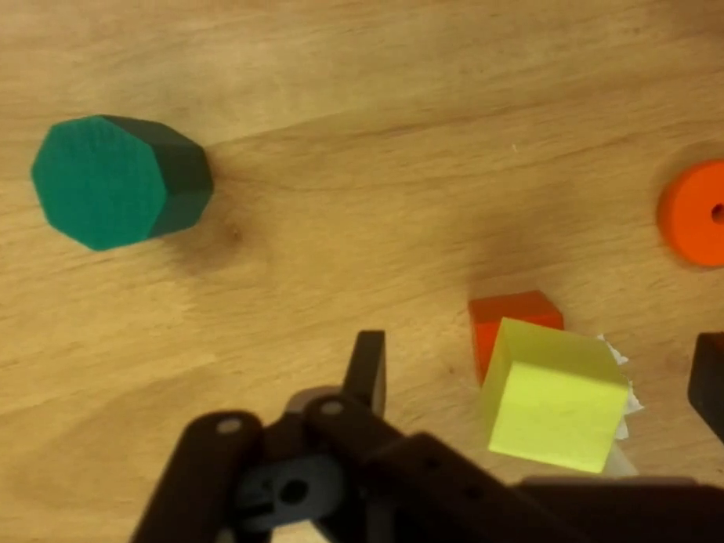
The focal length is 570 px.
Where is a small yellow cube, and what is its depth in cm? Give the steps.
Location: (558, 399)
Endpoints: (485, 381), (625, 414)
Size in the image = √((625 - 485)² + (414 - 381)²) = 144 px
True size ≈ 4.0 cm
Depth = focal length · true size / size in the image = 570 · 4.0 / 144 = 15.8 cm
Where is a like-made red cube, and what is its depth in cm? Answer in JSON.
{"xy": [491, 326], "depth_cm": 18.3}
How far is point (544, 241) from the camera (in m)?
0.21
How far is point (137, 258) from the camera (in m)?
0.21
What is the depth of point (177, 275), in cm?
21.0
